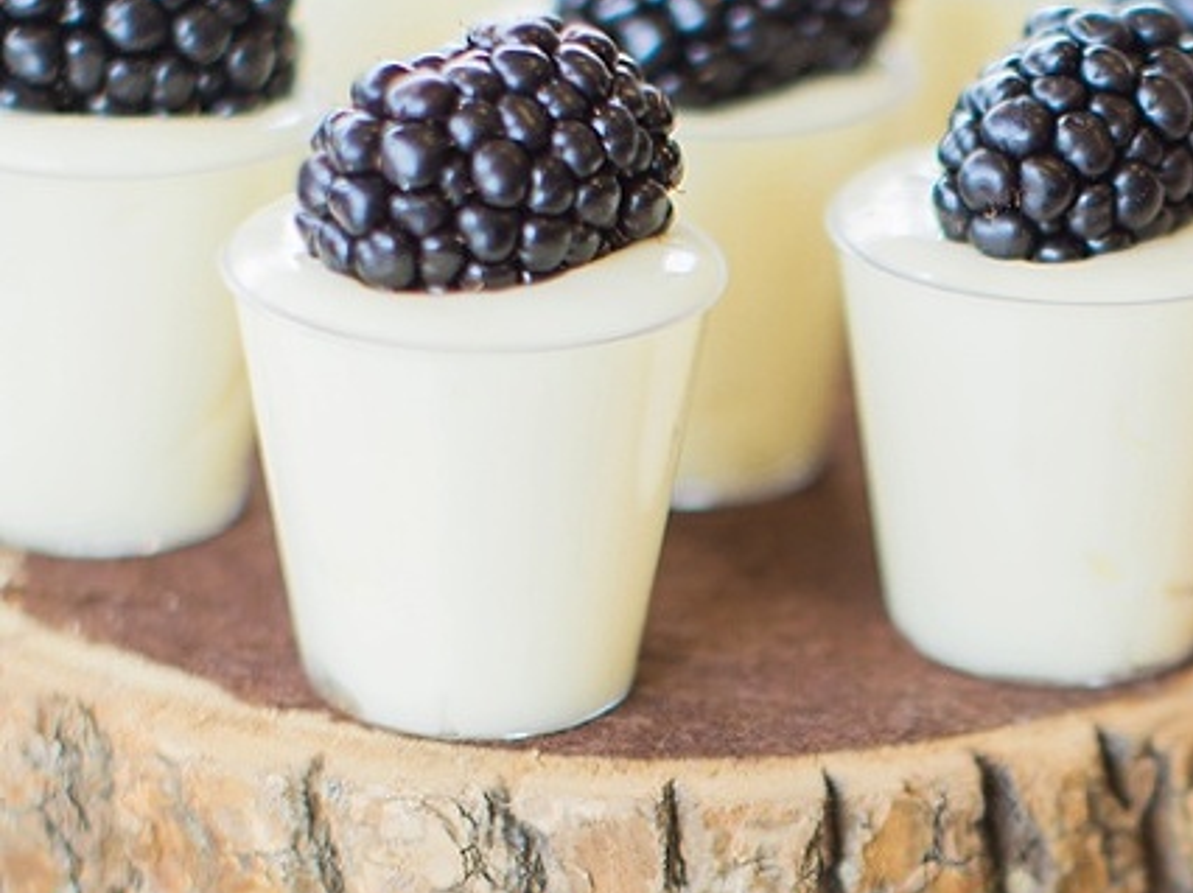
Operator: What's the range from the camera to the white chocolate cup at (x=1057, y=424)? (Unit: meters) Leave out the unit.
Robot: 0.410
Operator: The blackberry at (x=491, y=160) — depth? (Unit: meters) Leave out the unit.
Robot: 0.382
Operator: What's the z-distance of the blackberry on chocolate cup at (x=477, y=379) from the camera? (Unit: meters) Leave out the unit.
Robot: 0.388
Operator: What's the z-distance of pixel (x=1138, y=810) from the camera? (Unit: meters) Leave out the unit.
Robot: 0.420
